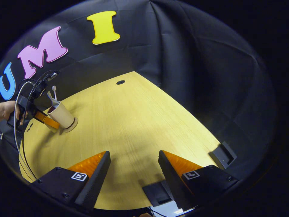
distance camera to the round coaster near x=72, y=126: 297 millimetres
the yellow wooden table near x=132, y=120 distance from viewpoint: 289 millimetres
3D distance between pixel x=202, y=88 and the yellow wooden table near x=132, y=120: 414 millimetres
